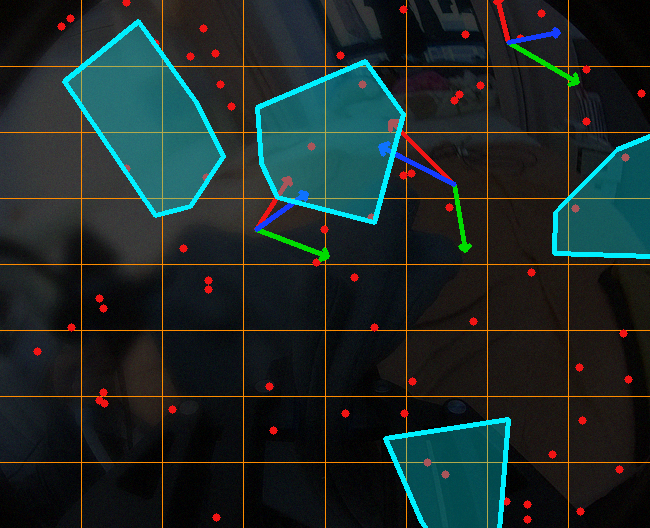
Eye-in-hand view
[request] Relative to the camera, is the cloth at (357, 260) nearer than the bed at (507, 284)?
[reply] yes
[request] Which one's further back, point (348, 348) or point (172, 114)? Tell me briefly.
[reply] Probably point (172, 114).
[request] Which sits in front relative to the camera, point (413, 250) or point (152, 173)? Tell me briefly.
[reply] Point (413, 250), by the look of it.
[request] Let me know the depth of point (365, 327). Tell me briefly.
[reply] Roughly 3 inches.
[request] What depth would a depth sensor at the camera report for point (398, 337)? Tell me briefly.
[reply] Roughly 3 inches.
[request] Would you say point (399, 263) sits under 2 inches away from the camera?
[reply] no
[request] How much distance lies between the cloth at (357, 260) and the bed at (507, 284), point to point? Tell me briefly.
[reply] Around 13 inches, point to point.
